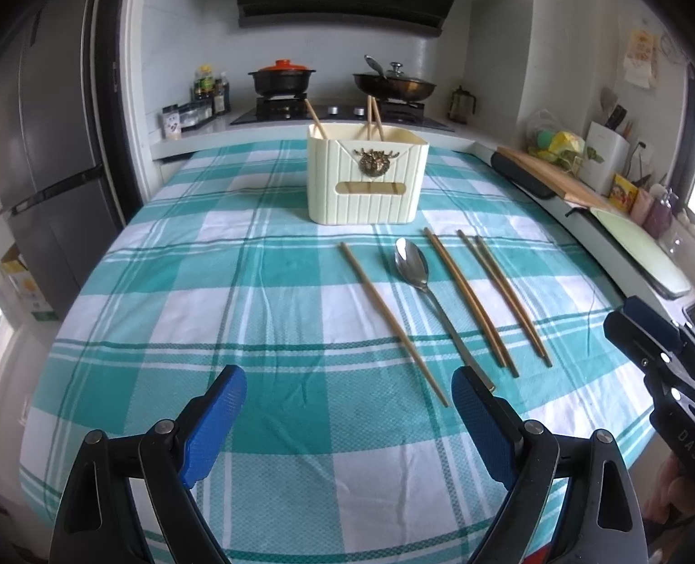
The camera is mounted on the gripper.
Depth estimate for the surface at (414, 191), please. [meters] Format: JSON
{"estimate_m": 0.375}
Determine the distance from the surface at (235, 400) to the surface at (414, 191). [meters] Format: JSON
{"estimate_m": 0.355}
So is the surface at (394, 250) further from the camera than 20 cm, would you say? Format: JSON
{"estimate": true}
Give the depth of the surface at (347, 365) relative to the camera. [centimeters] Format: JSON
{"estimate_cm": 22.8}
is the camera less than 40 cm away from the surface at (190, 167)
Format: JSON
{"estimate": false}
